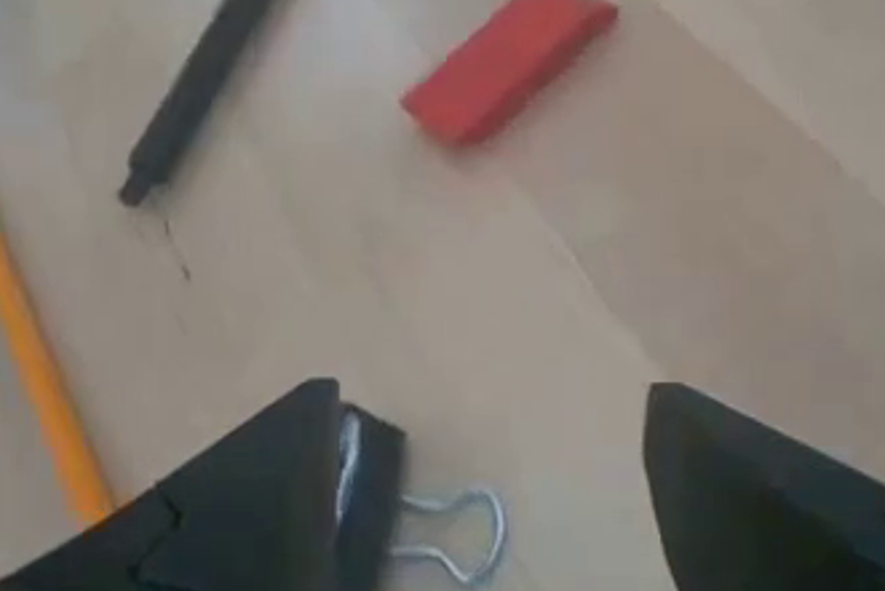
- the red eraser at column 506, row 62 axial distance ahead of gripper: 4 inches.
- the orange pencil at column 20, row 327 sideways distance from gripper: 4 inches left.
- required lateral move for the binder clip at column 421, row 528: Left.
- TCP approach distance the orange pencil at column 20, row 327: 4 inches.
